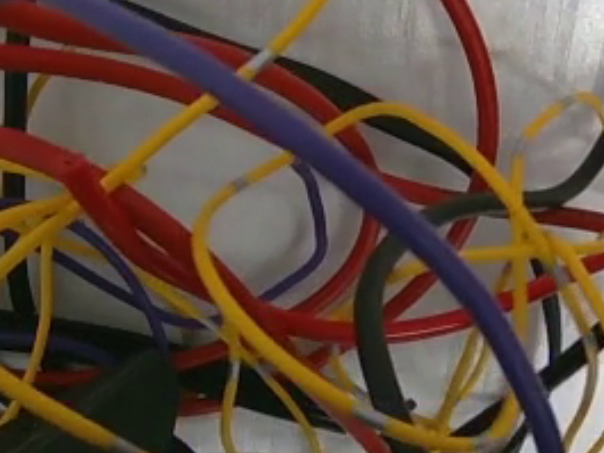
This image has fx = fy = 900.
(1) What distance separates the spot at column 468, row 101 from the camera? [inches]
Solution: 5.8 in.
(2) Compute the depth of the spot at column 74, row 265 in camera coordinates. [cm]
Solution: 15.2 cm.
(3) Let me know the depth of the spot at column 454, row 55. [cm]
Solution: 14.4 cm.
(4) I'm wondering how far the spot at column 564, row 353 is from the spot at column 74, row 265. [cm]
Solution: 8.3 cm.
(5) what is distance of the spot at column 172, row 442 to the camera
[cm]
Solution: 16.0 cm.
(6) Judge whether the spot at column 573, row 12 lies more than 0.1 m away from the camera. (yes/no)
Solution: Yes.
